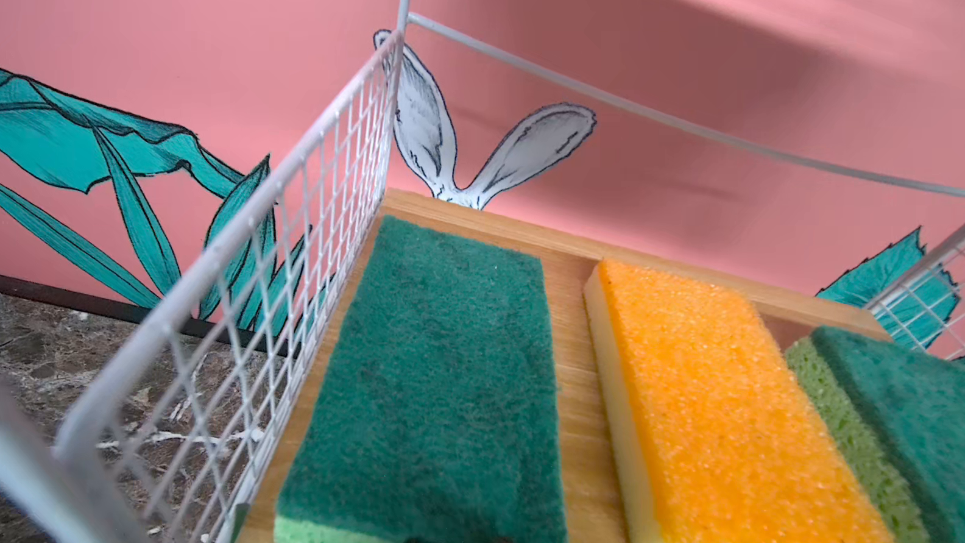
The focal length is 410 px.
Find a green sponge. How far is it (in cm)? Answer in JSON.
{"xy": [425, 458], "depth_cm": 10.2}
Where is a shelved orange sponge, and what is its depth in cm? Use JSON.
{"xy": [750, 509], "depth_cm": 11.5}
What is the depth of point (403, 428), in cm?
10.6
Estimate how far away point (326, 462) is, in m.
0.097
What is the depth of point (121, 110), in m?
0.320
